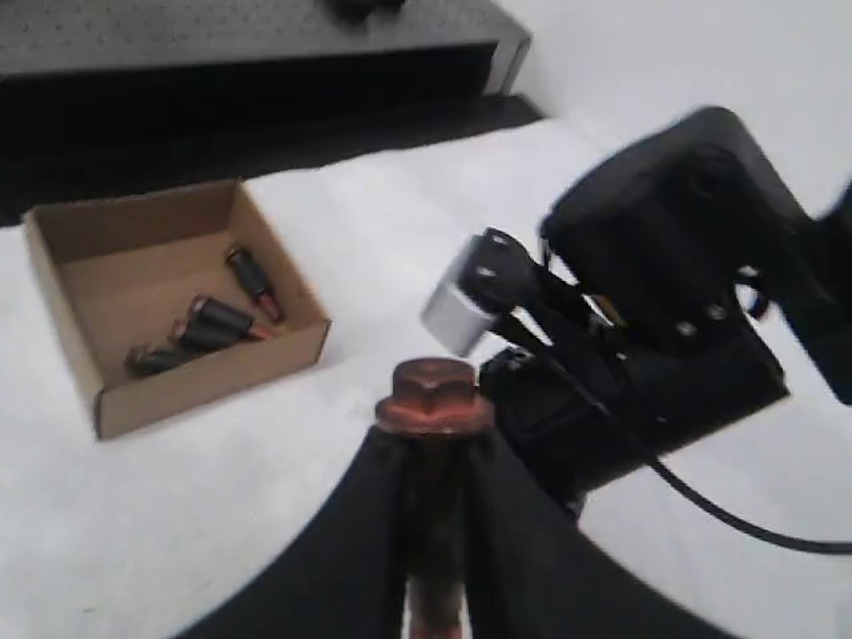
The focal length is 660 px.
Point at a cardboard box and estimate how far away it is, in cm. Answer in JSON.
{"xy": [123, 265], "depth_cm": 50.9}
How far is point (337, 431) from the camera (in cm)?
46.1
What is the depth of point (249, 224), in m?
0.540
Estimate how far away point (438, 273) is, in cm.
61.4
